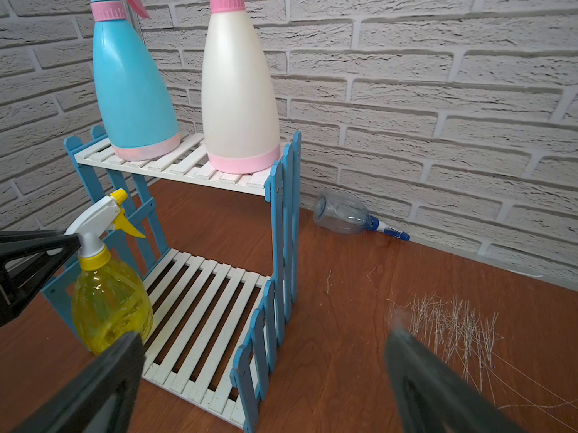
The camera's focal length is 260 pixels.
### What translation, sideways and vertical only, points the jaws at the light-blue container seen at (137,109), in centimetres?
Left by 15.0cm and up by 3.9cm

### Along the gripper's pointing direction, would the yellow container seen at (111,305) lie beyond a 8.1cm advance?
Yes

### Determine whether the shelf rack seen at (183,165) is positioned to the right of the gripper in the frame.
No

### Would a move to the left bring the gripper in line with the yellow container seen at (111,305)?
Yes

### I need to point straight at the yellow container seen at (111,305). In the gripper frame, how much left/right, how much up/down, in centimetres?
Left by 19.3cm and down by 16.5cm

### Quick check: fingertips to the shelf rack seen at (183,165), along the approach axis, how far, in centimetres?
22.9cm

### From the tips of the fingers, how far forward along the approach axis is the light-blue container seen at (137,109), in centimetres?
24.4cm

